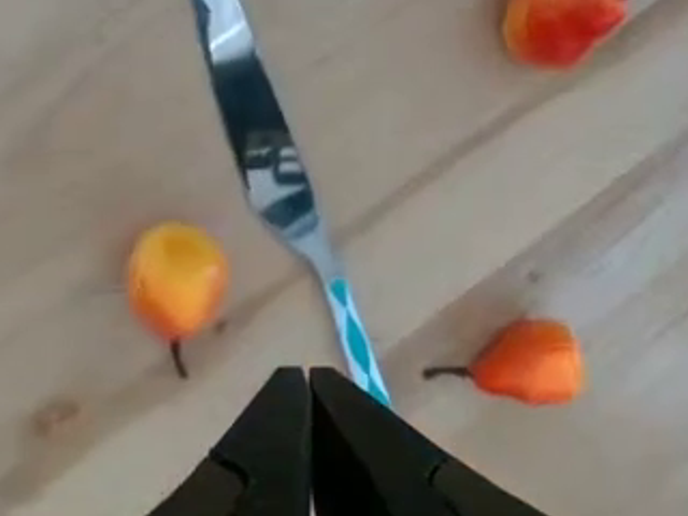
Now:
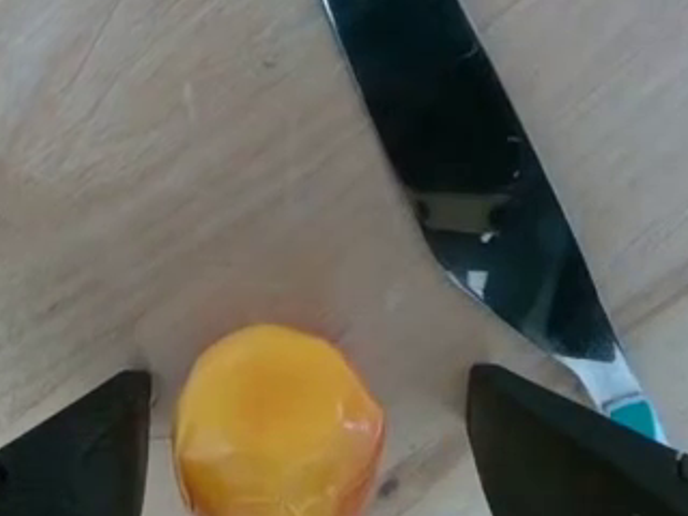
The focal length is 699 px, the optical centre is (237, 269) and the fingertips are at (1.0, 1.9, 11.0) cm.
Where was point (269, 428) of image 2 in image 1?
[175, 261]
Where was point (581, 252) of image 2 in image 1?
[312, 201]
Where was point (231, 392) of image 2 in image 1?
[158, 245]
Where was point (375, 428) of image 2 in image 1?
[219, 274]
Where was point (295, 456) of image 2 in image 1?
[186, 275]
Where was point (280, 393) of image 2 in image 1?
[181, 247]
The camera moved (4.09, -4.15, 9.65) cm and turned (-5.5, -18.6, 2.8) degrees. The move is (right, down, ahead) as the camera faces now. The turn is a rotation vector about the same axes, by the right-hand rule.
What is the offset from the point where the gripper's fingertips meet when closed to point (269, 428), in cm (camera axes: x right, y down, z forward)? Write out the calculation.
Same point in image 1: (175, 261)
Lens distortion: small
With the camera's turn undone = (175, 261) rotated by (5.5, 18.6, -2.8) degrees = (404, 189)
Disparity in y = 189 - 428 = -239 px
Pixels from centre = 189 - 269 = -80 px
Depth = (focal length · move down - pixels from centre · move ahead) / disparity = (699 · (-4.15) - (-80) · 9.65) / (-239) = (-2900.85 - (-772)) / (-239) = -2128.85 / (-239) = 8.9 cm
Right of the camera = (x - centre x) · depth / focal length = (269 - 237) · 8.9 / 699 = 0.4 cm
Down from the camera = (y - centre y) · depth / focal length = (428 - 269) · 8.9 / 699 = 2.0 cm
From the fingertips = (right, down, depth) - fingertips = (0.4, 2.0, 8.9) - (1.0, 1.9, 11.0) = (-0.6, 0.1, -2.1) cm
Would closing now pinch that exact spot? yes
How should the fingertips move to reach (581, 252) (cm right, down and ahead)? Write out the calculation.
Same point in image 1: (312, 201)
Lens distortion: small
With the camera's turn undone = (312, 201) rotated by (5.5, 18.6, -2.8) degrees = (556, 112)
Disparity in y = 112 - 252 = -140 px
Pixels from centre = 112 - 269 = -157 px
Depth = (focal length · move down - pixels from centre · move ahead) / disparity = (699 · (-4.15) - (-157) · 9.65) / (-140) = (-2900.85 - (-1515.05)) / (-140) = -1385.8 / (-140) = 9.9 cm
Right of the camera = (x - centre x) · depth / focal length = (581 - 237) · 9.9 / 699 = 4.9 cm
Down from the camera = (y - centre y) · depth / focal length = (252 - 269) · 9.9 / 699 = -0.2 cm
From the fingertips = (right, down, depth) - fingertips = (4.9, -0.2, 9.9) - (1.0, 1.9, 11.0) = (3.9, -2.1, -1.1) cm
Would closing now pinch that exact spot? no
